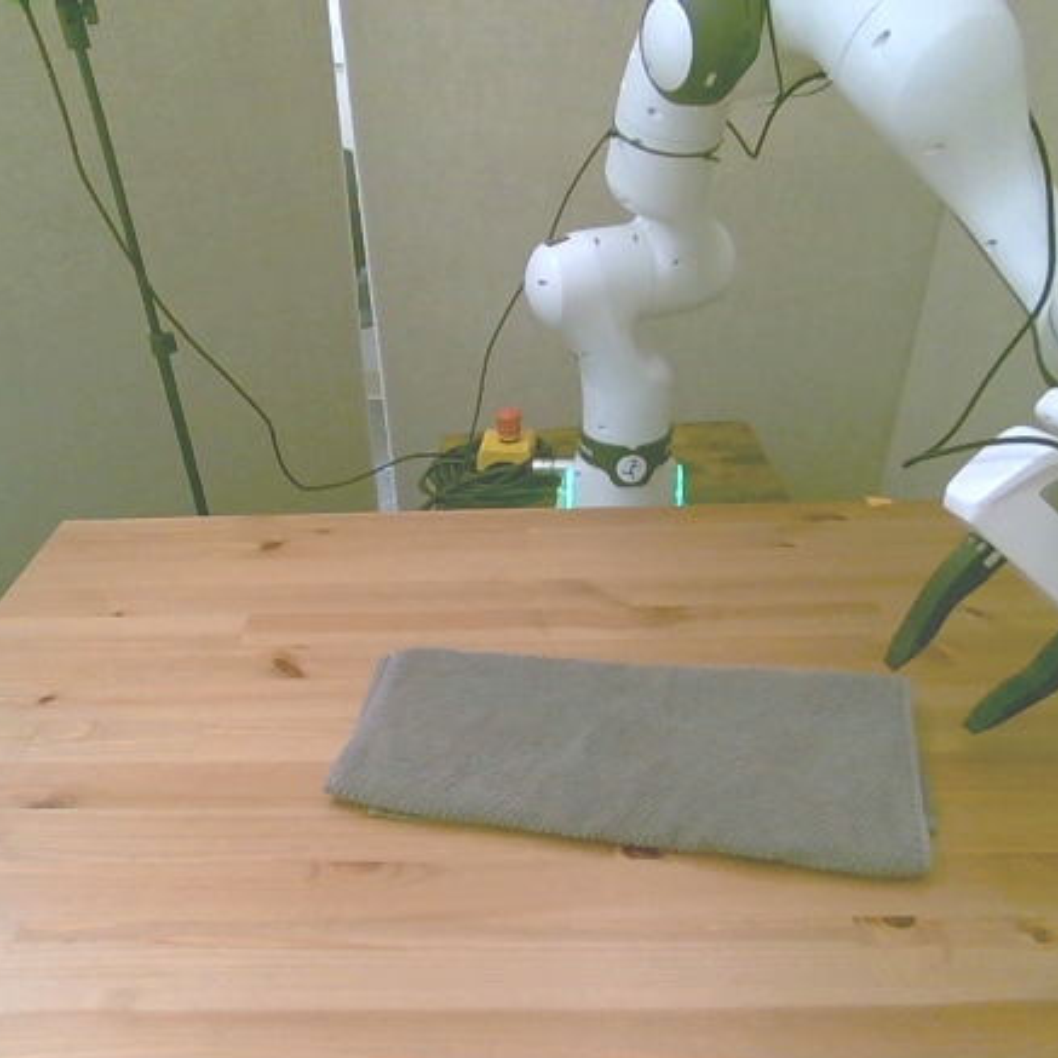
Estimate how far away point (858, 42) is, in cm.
67.4
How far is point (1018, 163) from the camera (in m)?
0.704
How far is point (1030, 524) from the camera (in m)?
0.593
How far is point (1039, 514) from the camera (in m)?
0.591
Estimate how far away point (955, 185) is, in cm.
71.5
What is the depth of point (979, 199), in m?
0.719
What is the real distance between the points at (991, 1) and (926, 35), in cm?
4.6
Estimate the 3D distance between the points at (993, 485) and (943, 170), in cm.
27.8
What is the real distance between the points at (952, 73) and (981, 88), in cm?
2.5
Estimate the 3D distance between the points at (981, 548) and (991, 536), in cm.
1.2
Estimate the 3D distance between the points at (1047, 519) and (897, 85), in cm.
31.9
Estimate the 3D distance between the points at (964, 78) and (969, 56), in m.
0.013
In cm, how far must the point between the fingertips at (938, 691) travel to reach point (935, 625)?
6.0
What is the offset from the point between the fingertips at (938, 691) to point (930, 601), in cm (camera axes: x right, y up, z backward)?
-1.7, 6.2, 2.7
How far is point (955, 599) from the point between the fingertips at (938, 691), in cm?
7.6
